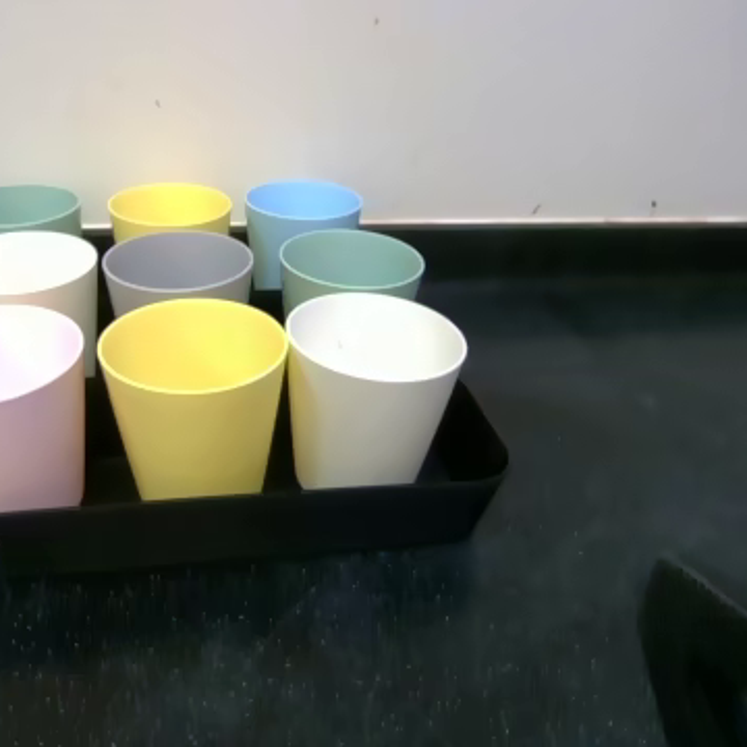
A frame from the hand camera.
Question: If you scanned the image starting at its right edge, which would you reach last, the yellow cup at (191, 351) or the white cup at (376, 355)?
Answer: the yellow cup

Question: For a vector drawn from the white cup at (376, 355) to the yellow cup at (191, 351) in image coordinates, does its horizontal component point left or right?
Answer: left

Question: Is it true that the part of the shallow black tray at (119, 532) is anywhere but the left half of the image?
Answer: no

